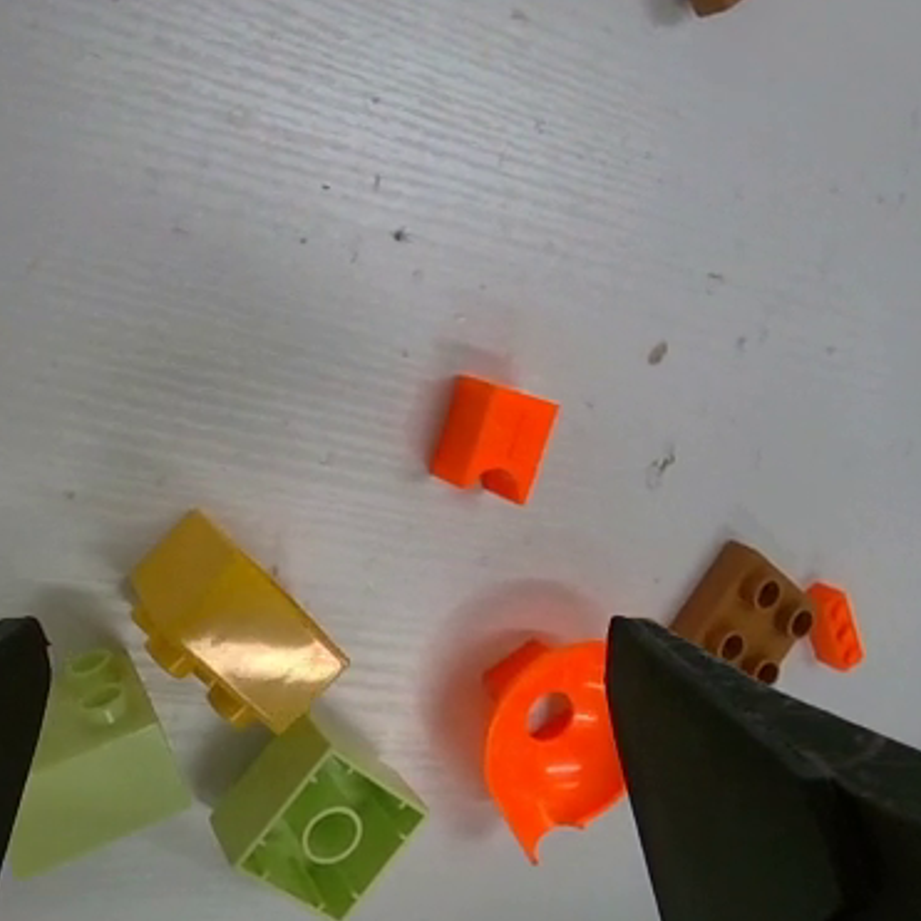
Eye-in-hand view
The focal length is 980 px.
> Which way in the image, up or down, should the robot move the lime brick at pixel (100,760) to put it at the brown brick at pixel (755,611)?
Up
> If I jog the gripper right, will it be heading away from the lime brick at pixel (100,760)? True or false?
True
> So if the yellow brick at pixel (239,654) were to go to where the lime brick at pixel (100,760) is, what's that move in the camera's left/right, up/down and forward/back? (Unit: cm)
2.3 centimetres left / 1.8 centimetres down / 0.5 centimetres back
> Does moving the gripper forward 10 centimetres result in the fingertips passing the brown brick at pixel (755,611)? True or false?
True
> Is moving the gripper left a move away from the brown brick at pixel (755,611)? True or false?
True
